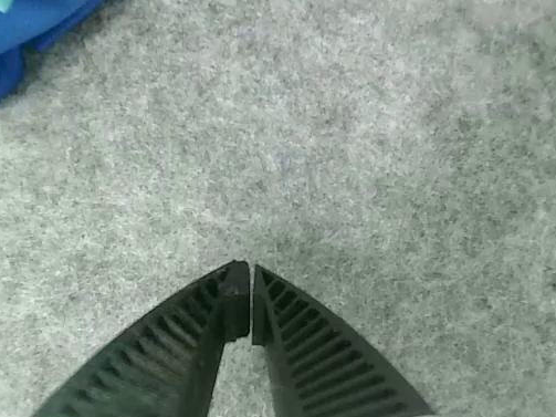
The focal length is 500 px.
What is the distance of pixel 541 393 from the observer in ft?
0.441

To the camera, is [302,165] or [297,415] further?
[302,165]

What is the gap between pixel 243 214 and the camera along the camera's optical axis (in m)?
0.139

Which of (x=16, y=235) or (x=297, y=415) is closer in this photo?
(x=297, y=415)

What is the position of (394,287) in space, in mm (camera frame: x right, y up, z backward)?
(32, -21, -137)

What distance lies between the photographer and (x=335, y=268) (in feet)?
0.451

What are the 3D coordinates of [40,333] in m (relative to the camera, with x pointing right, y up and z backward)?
(-0.064, -0.034, -0.137)

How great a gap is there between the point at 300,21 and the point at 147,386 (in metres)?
0.106

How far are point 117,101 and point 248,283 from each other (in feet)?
0.212

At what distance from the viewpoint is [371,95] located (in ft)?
0.463

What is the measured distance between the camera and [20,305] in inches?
5.41

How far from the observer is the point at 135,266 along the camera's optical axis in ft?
0.453

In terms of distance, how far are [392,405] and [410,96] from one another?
0.088 m

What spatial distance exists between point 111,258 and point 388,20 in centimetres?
10.3

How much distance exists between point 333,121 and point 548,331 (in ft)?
0.269

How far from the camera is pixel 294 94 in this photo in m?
0.141

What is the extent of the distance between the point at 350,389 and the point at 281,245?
0.182ft

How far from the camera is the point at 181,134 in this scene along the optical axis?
14.1 cm

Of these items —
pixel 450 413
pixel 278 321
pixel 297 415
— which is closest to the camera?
pixel 297 415

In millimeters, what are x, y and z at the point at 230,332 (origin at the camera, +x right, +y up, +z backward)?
(-11, -29, -117)

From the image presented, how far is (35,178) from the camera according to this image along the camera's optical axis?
140mm

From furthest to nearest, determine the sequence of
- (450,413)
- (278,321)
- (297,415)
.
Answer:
(450,413) > (278,321) > (297,415)

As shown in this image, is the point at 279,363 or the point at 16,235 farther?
the point at 16,235
